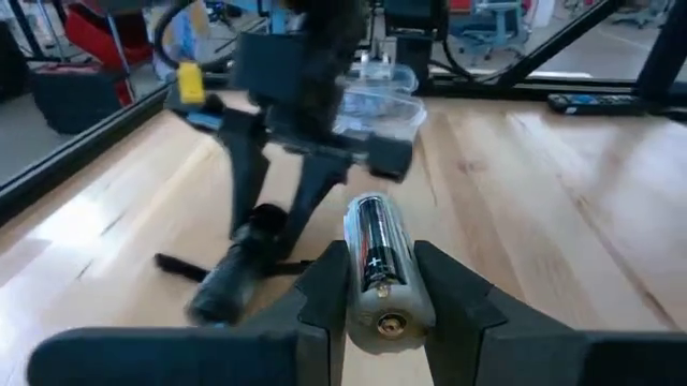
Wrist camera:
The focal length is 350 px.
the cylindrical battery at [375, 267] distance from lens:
8.7 cm
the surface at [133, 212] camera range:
29.6 cm
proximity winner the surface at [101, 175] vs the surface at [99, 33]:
the surface at [101, 175]
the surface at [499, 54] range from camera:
262.9 cm
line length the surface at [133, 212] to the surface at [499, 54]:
290.9 cm
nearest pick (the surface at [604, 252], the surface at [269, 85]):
the surface at [269, 85]
